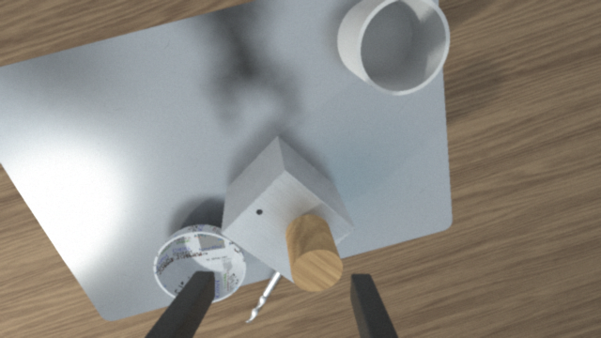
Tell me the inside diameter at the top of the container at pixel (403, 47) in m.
0.051
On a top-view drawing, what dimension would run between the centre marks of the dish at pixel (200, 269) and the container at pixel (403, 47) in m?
0.216
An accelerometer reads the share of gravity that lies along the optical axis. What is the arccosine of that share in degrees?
25
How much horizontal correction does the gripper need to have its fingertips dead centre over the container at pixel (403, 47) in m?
0.125
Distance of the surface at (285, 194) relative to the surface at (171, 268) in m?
0.140
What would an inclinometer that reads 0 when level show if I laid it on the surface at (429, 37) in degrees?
89
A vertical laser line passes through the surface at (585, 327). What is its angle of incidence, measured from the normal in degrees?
0
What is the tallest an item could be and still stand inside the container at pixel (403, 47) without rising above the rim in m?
0.047
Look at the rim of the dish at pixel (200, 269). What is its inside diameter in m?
0.067
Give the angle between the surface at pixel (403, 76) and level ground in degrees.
89
